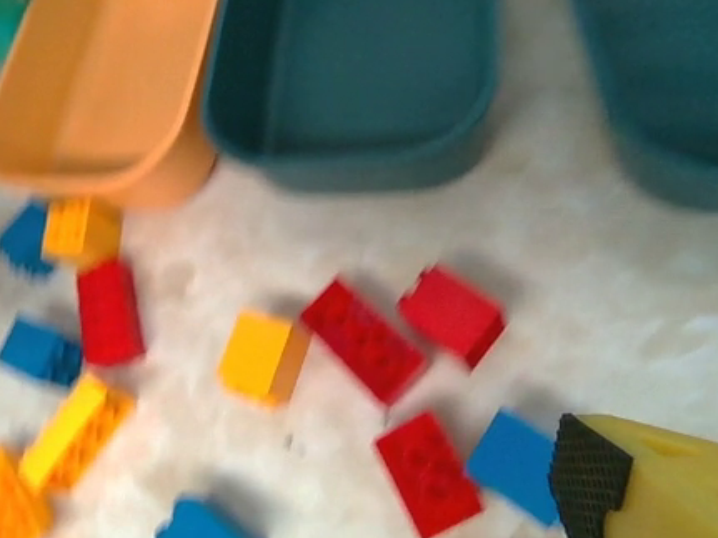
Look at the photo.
<question>To move the view from the blue plastic brick seen at (508,463) over to the yellow-orange lego seen at (264,355), should the frame pan left or right? Answer in JSON.</question>
<answer>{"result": "left"}</answer>
<question>Is it true that the blue plastic brick seen at (508,463) is anywhere but the right half of the image? Answer in JSON.</question>
<answer>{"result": "no"}</answer>
<question>Gripper shoves the small red plastic brick seen at (445,308) sideways, camera view: which way does it go, left or right? Answer in JSON.</question>
<answer>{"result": "right"}</answer>
<question>Sweeping the gripper from the image's left edge toward its right edge, which object does it meet first, the small red plastic brick seen at (445,308) or the yellow-orange lego seen at (264,355)? Answer in JSON.</question>
<answer>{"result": "the yellow-orange lego"}</answer>
<question>From the wrist camera's view, which side of the red lego seen at (375,352) faces toward the gripper: right or left? Answer in JSON.</question>
<answer>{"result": "left"}</answer>
